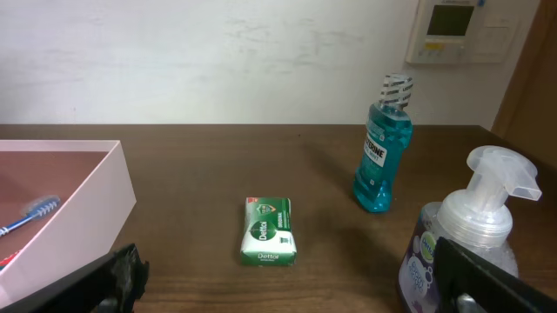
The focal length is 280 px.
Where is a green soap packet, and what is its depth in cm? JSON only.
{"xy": [267, 249], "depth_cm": 28.5}
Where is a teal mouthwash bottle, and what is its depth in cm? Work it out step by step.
Position in the image: (389, 124)
Edges: (371, 211), (400, 74)
Span in the image = √((400 − 371)² + (211 − 74)²) = 140 px
Actual span ≈ 17.6 cm
Depth = focal length × actual span / span in the image = 280 × 17.6 / 140 = 35.2 cm
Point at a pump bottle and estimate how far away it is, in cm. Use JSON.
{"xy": [471, 220], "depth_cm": 19.2}
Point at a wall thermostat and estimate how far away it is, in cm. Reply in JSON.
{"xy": [463, 33], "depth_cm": 56.4}
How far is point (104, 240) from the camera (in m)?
0.29
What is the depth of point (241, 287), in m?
0.27
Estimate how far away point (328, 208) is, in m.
0.39
